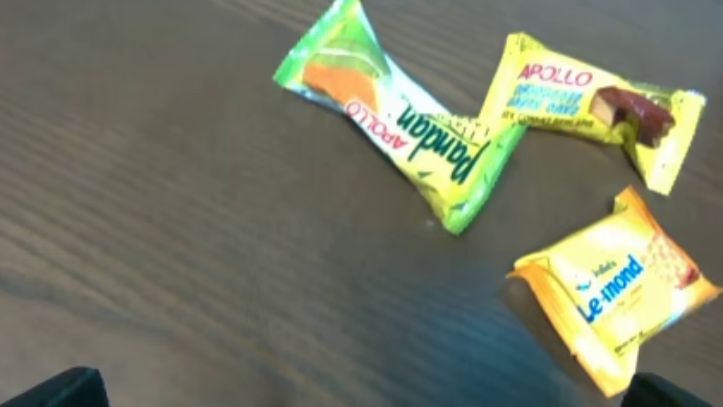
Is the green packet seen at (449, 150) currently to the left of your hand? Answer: no
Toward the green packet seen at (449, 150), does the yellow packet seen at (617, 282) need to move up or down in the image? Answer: up
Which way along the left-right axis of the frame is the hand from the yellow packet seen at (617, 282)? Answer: left
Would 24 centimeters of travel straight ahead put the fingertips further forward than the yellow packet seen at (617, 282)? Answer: yes
